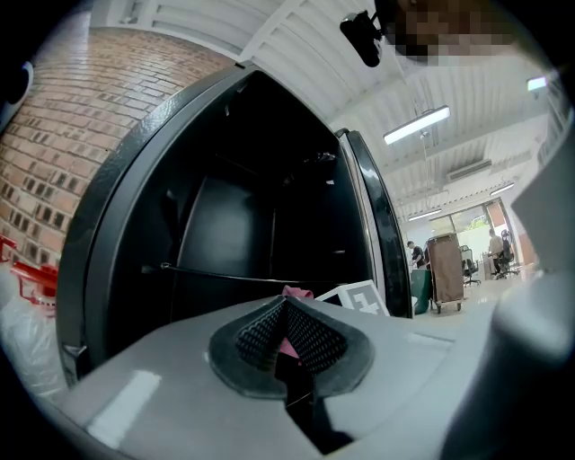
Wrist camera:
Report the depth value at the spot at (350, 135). Roughly 36.5 centimeters
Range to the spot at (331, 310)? Roughly 8.1 centimeters
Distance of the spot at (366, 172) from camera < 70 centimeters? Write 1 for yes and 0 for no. 1
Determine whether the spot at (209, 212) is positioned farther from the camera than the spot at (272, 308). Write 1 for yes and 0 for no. 1
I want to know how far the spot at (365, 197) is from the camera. Roughly 29.0 centimeters
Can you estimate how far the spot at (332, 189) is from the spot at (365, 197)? Roughly 9.2 centimeters
